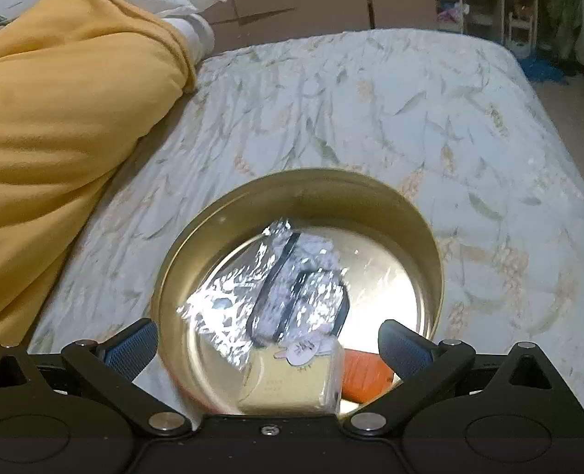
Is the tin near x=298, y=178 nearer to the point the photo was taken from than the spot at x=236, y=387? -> No
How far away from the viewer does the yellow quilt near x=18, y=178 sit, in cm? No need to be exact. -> 34 centimetres
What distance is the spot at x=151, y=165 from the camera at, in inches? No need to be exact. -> 23 inches
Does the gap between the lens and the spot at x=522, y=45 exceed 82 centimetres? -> Yes
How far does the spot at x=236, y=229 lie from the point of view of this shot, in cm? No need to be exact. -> 41 centimetres
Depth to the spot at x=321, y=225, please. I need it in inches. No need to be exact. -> 16 inches
